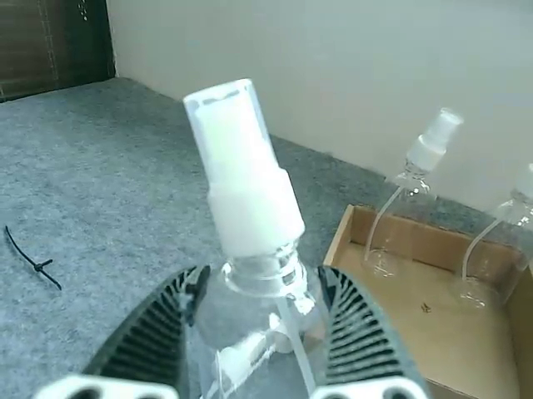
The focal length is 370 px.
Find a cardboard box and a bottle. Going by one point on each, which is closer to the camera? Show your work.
Cardboard box: pixel (470, 352), depth: about 26.9 cm
Bottle: pixel (389, 241), depth: about 34.3 cm
Depths: 26.9 < 34.3
Closer to the camera: cardboard box
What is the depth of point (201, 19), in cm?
54.8
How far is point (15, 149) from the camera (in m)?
0.458
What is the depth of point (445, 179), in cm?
44.2
